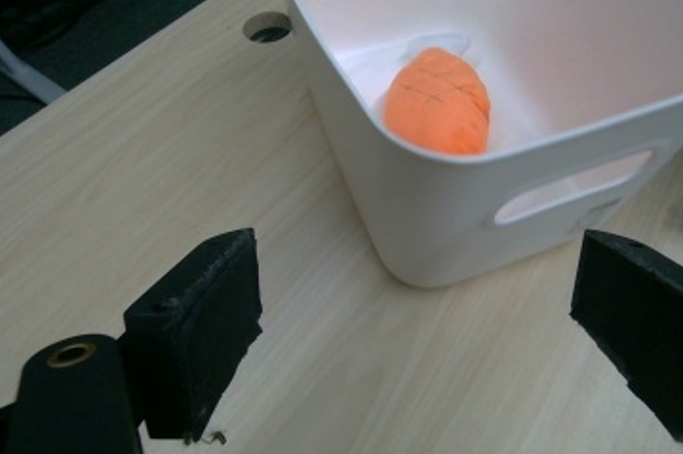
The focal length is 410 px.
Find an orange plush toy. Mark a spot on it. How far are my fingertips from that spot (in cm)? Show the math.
Where the fingertips would meet: at (415, 253), depth ≈ 11.4 cm
Orange plush toy: at (438, 101), depth ≈ 27.5 cm
Ahead = object depth - fingertip depth = 27.5 - 11.4 = 16.1 cm
Right of the fingertips ≈ 2.9 cm
Down from the fingertips ≈ -9.1 cm
Total distance = √(ahead² + right² + down²) = √(16.1² + 2.9² + (-9.1)²) = 18.7 cm
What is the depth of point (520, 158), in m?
0.153
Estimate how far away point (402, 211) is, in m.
0.190
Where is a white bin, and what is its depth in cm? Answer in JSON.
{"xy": [611, 73], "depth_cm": 26.7}
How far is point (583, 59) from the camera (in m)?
0.289
